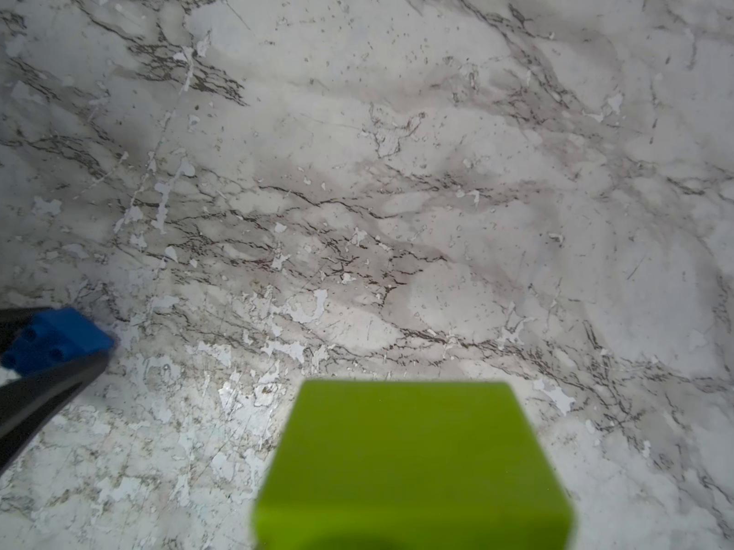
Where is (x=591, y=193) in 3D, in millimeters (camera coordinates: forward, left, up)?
(196, -151, 51)

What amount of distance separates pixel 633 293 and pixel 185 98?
0.310 m

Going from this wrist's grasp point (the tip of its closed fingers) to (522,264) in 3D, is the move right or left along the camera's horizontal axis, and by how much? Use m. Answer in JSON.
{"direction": "right", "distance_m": 0.096}

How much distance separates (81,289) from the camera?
0.196 metres

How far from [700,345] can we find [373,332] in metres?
0.232

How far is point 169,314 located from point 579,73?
0.975 ft

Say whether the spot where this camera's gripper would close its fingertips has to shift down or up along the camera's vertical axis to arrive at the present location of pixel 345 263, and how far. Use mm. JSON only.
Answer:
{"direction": "up", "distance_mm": 57}

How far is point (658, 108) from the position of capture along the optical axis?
193 mm

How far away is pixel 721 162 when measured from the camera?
0.195 m

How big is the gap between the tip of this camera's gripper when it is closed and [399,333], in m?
0.106

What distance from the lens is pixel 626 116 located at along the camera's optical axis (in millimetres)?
193

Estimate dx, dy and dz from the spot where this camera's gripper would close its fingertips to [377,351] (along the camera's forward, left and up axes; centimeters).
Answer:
(10.5, 0.0, 0.4)

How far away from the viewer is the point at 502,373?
202 mm

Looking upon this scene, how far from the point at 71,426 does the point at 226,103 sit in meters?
0.205

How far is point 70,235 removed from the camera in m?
0.194

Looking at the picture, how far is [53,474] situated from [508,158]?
0.336 m

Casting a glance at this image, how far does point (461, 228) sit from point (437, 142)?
0.053 m

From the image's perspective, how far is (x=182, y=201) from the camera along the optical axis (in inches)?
7.62

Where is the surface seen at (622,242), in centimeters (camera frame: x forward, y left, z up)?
(19.8, -17.4, 2.1)

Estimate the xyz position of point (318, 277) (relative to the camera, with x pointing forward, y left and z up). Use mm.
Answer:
(197, 30, -1)

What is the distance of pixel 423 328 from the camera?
199 mm

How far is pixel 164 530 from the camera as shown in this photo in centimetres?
20.5
